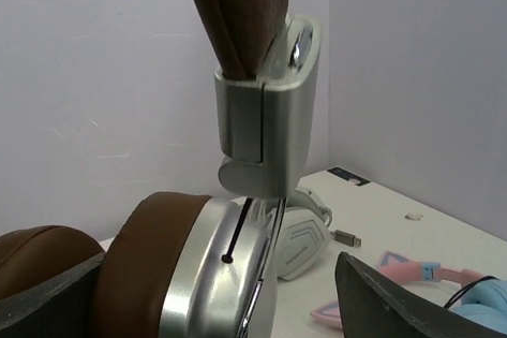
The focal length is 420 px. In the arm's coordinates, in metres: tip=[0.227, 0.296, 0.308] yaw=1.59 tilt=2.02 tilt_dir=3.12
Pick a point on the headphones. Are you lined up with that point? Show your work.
Headphones: pixel (504, 306)
Going straight down, the gripper lands at: (226, 265)
Error right in the picture ≈ 0.251 m
Error up in the picture ≈ 0.213 m (as if seen from straight overhead; perspective puts the point's pixel below the landing spot)
Picture right, in the arm's axes = (cos(yaw), sin(yaw)) = (cos(1.59), sin(1.59)) = (-0.019, 1.000)
Picture up, in the arm's axes = (-sin(yaw), cos(yaw)) = (-1.000, -0.019)
Move = error right * picture right + error up * picture up = 0.251 * (-0.019, 1.000) + 0.213 * (-1.000, -0.019) = (-0.218, 0.247) m
Goal = tip + move = (0.227, 0.296) + (-0.218, 0.247) = (0.009, 0.543) m
Length of the move = sqrt((-0.218)^2 + 0.247^2) = 0.329 m
Lined up (within 0.02 m)? 0.329 >= 0.02, so no
